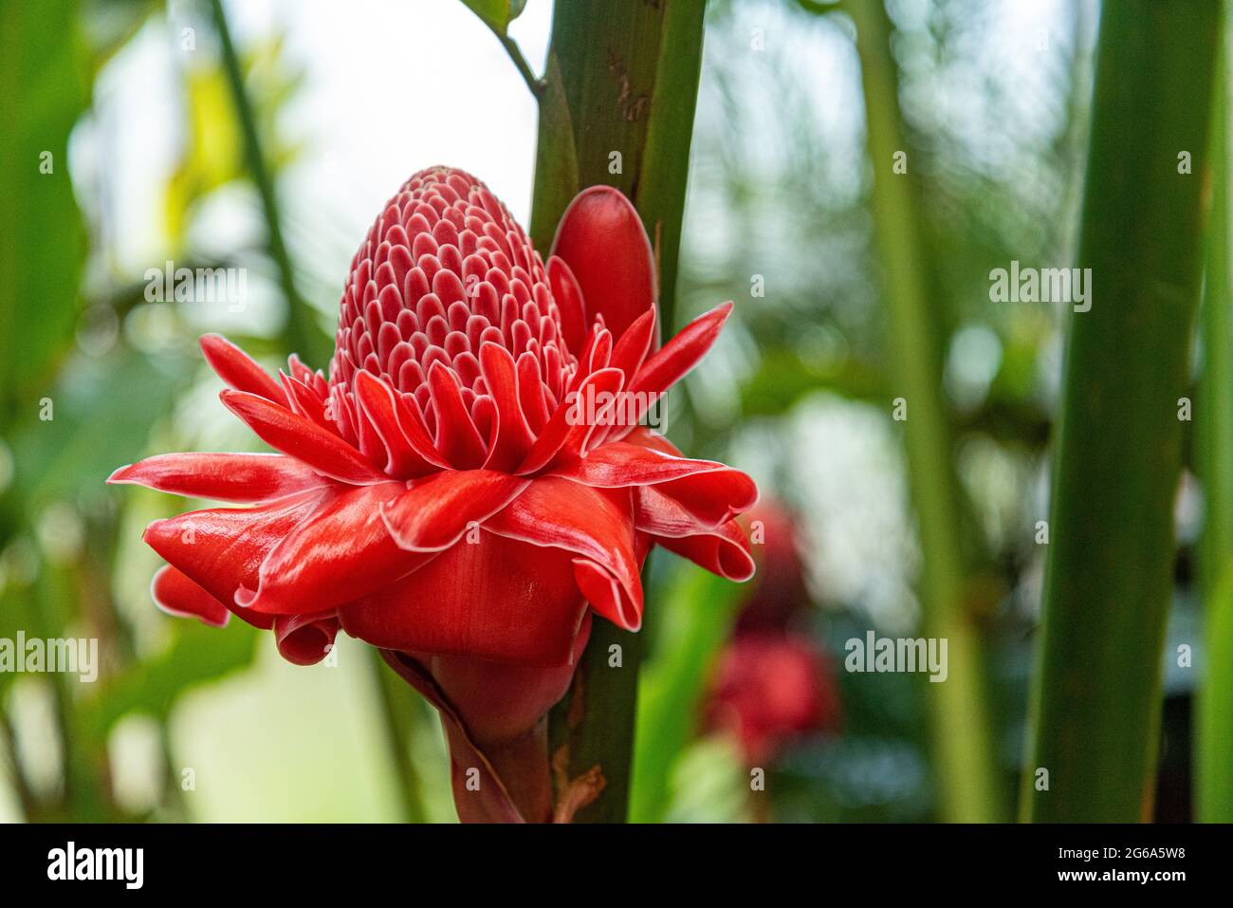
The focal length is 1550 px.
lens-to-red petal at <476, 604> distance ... 14.0 inches
